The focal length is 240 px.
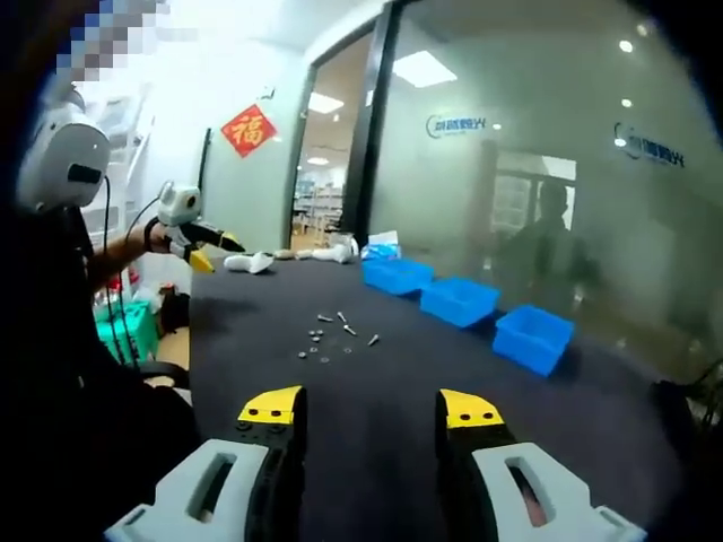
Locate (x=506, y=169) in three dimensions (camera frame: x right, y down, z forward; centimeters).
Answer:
(38.1, -31.0, 55.3)

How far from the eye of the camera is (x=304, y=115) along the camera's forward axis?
5.072ft

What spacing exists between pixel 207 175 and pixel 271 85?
0.874 metres

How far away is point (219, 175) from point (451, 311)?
1776 mm

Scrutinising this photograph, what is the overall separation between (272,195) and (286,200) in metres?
0.118

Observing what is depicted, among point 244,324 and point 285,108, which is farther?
point 285,108

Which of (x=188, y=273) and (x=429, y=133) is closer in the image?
(x=429, y=133)

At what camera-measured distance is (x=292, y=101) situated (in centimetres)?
144.1

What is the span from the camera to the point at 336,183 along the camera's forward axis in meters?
1.846

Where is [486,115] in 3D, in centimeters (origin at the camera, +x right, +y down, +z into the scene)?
(35.4, -50.9, 55.7)

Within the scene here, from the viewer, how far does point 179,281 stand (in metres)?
1.391

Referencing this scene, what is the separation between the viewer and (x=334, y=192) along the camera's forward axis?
1867 millimetres

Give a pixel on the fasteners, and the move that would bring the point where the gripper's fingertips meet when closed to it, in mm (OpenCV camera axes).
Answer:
(348, 329), offset (-49, 23, 236)

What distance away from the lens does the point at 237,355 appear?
0.832 feet

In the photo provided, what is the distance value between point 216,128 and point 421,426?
1997mm

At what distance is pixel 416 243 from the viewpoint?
33.58 inches

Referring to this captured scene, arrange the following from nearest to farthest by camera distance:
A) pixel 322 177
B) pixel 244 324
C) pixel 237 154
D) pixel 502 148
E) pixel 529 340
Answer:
pixel 529 340, pixel 244 324, pixel 502 148, pixel 237 154, pixel 322 177

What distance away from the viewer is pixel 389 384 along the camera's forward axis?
253mm
